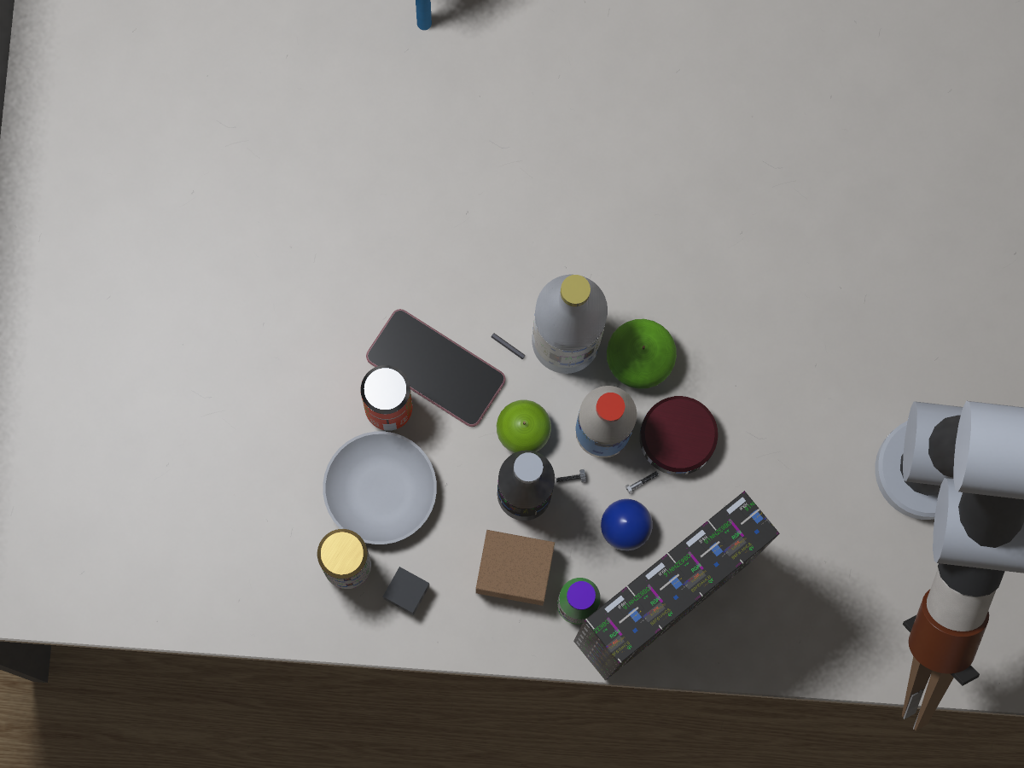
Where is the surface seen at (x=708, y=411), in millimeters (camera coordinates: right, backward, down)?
(217, -3180, 31)

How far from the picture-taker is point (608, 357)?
3.175m

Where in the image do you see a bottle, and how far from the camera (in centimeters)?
(568, 323), 300.0 centimeters

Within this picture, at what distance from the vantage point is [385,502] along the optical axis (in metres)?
3.188

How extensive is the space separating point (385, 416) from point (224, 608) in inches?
11.43

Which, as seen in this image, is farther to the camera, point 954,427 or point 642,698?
point 642,698

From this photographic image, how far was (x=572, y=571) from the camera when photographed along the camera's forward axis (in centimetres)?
318.3

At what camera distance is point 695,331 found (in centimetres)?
322.7

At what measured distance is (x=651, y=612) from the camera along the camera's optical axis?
113.17 inches

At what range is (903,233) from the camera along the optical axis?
3248 mm

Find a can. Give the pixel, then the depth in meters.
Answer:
(678, 435), 3.173 meters

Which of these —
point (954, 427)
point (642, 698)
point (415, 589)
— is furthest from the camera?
point (642, 698)

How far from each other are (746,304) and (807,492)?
0.222m

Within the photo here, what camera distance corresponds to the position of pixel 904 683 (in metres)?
3.169

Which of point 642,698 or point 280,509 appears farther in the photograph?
point 642,698

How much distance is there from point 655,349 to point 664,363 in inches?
0.77

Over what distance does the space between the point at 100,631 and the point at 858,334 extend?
90.3 cm

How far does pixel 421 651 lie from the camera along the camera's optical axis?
10.390ft

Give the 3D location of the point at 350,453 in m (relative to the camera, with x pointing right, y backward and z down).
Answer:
(-0.178, -3.181, 0.077)
